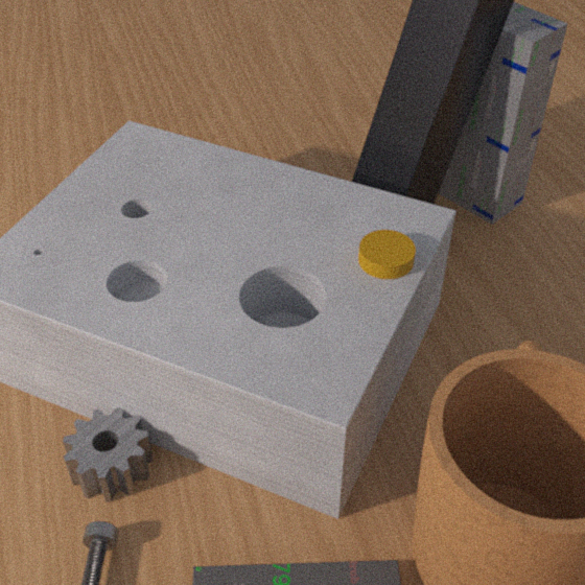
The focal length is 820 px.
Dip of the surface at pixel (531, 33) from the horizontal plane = 0°
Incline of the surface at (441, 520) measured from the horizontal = 88°
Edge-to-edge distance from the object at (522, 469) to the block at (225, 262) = 0.03 m
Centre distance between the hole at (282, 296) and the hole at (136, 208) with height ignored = 0.10 m
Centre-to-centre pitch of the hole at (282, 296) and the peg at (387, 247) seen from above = 0.06 m
